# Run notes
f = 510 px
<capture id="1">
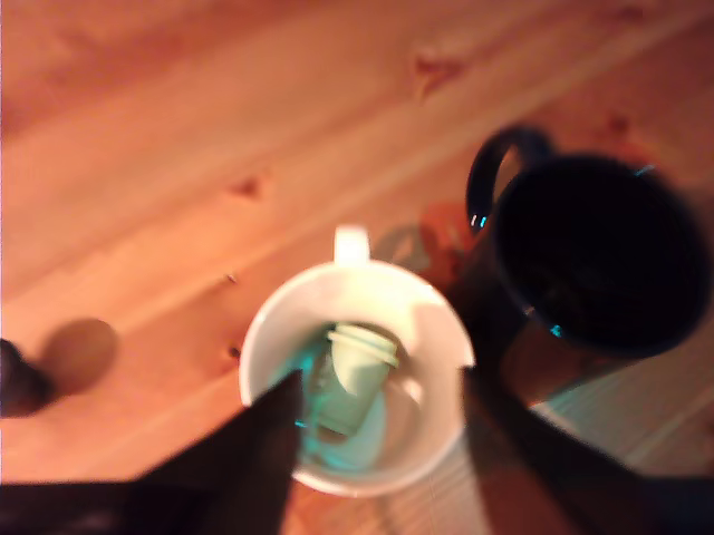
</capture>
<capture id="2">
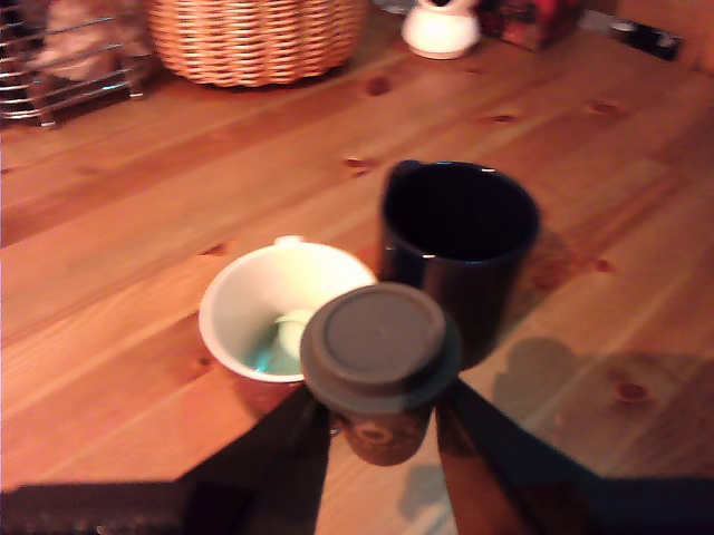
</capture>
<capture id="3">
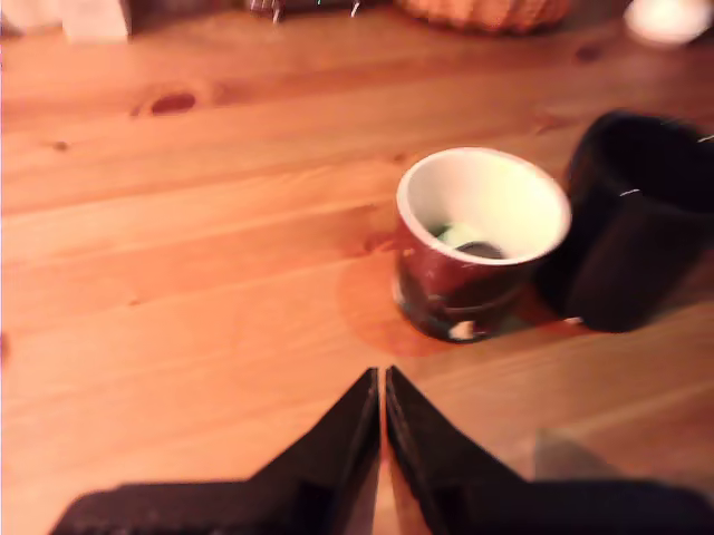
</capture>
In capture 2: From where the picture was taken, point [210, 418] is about 0.28 metres away.
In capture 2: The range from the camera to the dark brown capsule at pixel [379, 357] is 0.10 metres.
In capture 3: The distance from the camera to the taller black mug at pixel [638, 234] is 0.25 metres.
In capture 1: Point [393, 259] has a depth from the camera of 0.28 metres.
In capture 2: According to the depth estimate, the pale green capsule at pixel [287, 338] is 0.29 metres from the camera.
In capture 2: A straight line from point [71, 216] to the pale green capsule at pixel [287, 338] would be 0.22 metres long.
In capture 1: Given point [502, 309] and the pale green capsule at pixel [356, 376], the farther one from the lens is the pale green capsule at pixel [356, 376].
